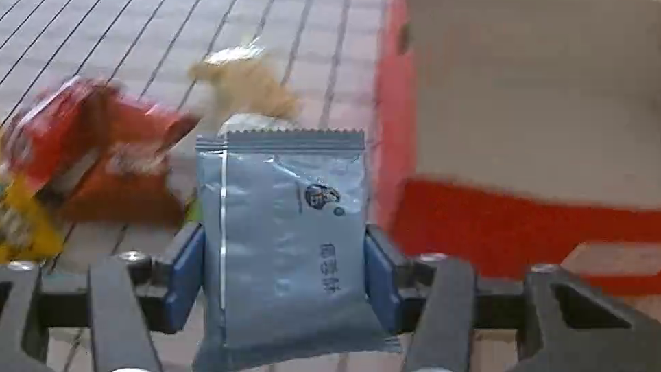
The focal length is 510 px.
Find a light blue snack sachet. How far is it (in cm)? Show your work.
Pixel: (289, 240)
Opposite edges: (265, 130), (295, 358)
Span in pixels = sqrt((295 - 265)^2 + (358 - 130)^2) = 230 px
Real span: about 5.8 cm
Depth = focal length * real span / span in pixels = 510 * 5.8 / 230 = 12.9 cm
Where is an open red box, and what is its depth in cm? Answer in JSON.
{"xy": [570, 233], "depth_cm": 21.6}
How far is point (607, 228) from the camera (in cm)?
20.7
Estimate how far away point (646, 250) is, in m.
0.217
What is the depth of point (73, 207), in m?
0.293
